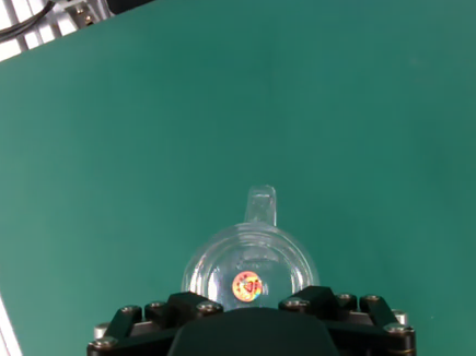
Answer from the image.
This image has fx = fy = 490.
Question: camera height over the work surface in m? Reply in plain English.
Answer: The lens's height over the work surface is 0.527 m.

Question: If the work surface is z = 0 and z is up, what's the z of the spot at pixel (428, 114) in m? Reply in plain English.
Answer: Relative to the work surface, the height of the spot at pixel (428, 114) is 0.000 m.

